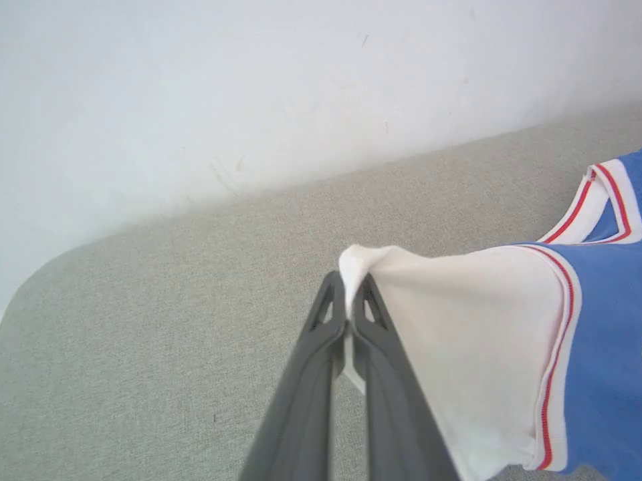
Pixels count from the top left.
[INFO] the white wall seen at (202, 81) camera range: 41.3 cm
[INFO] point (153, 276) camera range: 37.6 cm
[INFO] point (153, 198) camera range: 52.9 cm
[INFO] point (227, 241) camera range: 39.3 cm
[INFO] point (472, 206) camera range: 35.4 cm
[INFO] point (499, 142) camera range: 44.9 cm
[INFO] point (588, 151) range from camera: 39.1 cm
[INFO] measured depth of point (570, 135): 42.8 cm
